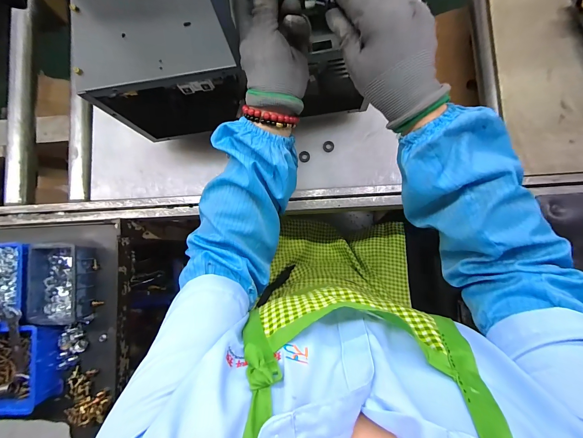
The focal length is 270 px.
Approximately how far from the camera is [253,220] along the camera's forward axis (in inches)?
13.51

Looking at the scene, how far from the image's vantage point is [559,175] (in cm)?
50.5

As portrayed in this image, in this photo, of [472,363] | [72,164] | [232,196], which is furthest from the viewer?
[72,164]

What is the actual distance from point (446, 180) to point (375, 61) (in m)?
0.131

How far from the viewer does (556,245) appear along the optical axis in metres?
0.268

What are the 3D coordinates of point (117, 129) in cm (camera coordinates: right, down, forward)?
(-36.7, -18.8, 58.0)

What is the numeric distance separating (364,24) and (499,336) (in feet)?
1.035

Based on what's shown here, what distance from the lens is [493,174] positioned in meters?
0.261

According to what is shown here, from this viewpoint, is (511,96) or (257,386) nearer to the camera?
(257,386)

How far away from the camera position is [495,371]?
0.242m

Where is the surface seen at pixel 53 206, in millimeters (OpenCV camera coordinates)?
(-510, -27, 588)

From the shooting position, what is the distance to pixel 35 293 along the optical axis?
51.7 centimetres

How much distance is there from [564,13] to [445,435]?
2.568 feet

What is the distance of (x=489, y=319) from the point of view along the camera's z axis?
0.279m

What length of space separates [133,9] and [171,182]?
291mm

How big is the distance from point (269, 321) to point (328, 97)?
426 millimetres

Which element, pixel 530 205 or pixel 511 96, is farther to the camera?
pixel 511 96

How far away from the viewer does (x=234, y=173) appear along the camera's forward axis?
32.4 centimetres

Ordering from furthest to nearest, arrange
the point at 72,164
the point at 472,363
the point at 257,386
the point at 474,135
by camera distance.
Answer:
the point at 72,164 > the point at 474,135 > the point at 472,363 > the point at 257,386

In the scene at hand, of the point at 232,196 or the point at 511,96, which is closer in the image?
the point at 232,196

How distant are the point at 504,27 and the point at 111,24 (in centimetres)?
71.7

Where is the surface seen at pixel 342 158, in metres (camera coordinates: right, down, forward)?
(0.103, -0.120, 0.549)

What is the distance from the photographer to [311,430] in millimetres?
179
